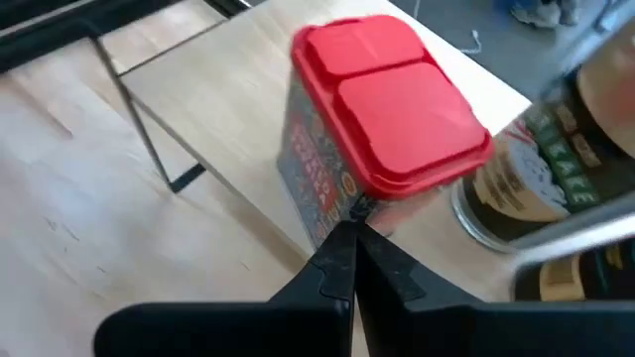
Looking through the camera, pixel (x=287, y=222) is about 15.8 centimeters away.
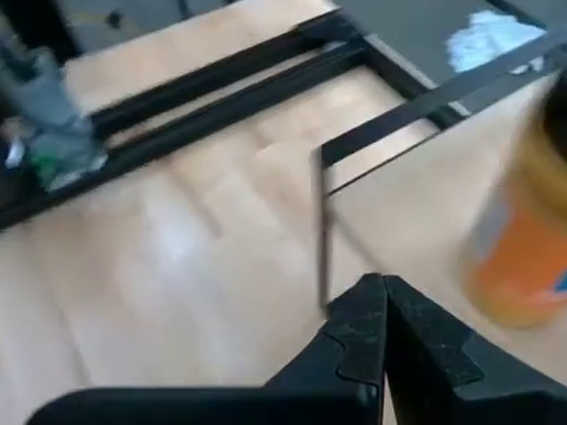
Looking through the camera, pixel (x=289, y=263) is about 36.2 centimeters away.
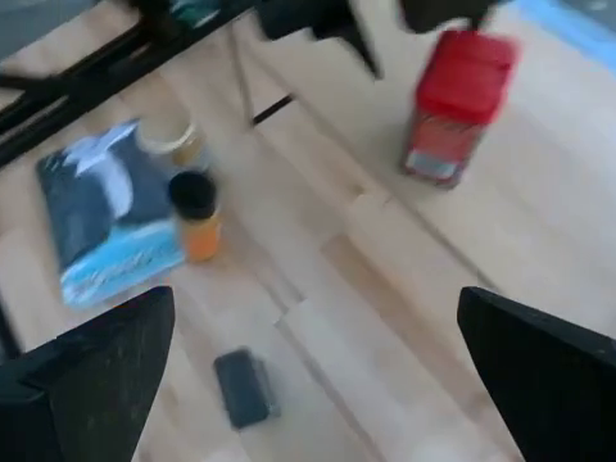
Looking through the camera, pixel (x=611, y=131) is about 48.4 centimeters away.
